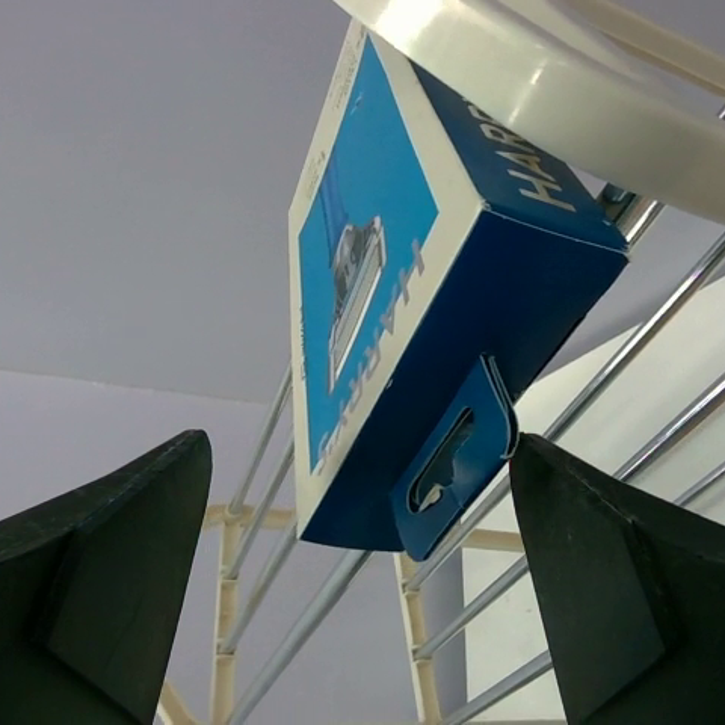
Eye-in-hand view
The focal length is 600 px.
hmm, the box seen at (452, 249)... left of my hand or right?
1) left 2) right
2
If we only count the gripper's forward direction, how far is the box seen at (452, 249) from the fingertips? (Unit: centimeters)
1.1 centimeters
